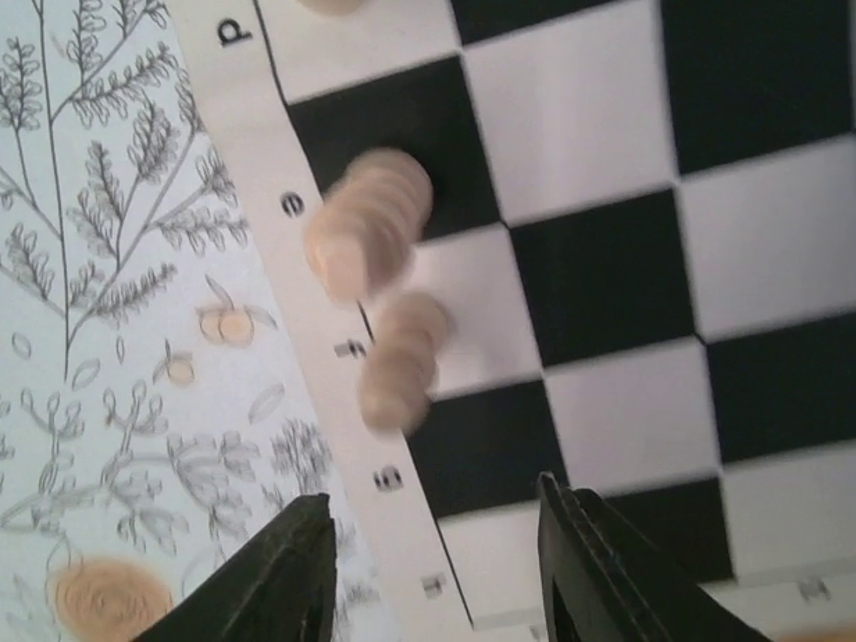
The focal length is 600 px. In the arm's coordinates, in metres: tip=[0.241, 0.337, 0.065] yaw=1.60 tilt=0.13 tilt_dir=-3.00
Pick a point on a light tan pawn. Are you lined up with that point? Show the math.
Light tan pawn: at (412, 332)
Spot straight below the gripper: (455, 384)
Offset right in the picture ≈ -0.008 m
Offset up in the picture ≈ 0.019 m
Picture right, in the arm's axes = (cos(yaw), sin(yaw)) = (cos(1.60), sin(1.60)) = (-0.029, 1.000)
Picture up, in the arm's axes = (-sin(yaw), cos(yaw)) = (-1.000, -0.029)
Move = offset right × picture right + offset up × picture up = -0.008 × (-0.029, 1.000) + 0.019 × (-1.000, -0.029) = (-0.019, -0.009) m
Goal = tip + move = (0.241, 0.337) + (-0.019, -0.009) = (0.222, 0.328) m
Distance to move = √((-0.019)² + (-0.009)²) = 0.021 m
Lined up (within 0.02 m)? 0.021 ≥ 0.02, so no
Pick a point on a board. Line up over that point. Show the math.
Board: at (719, 253)
Spot straight below the gripper: (455, 384)
Offset right in the picture ≈ 0.059 m
Offset up in the picture ≈ 0.032 m
Picture right, in the arm's axes = (cos(yaw), sin(yaw)) = (cos(1.60), sin(1.60)) = (-0.029, 1.000)
Picture up, in the arm's axes = (-sin(yaw), cos(yaw)) = (-1.000, -0.029)
Move = offset right × picture right + offset up × picture up = 0.059 × (-0.029, 1.000) + 0.032 × (-1.000, -0.029) = (-0.034, 0.058) m
Goal = tip + move = (0.241, 0.337) + (-0.034, 0.058) = (0.207, 0.395) m
Distance to move = √((-0.034)² + 0.058²) = 0.067 m
Already lined up (within 0.02 m)? 0.067 ≥ 0.02, so no
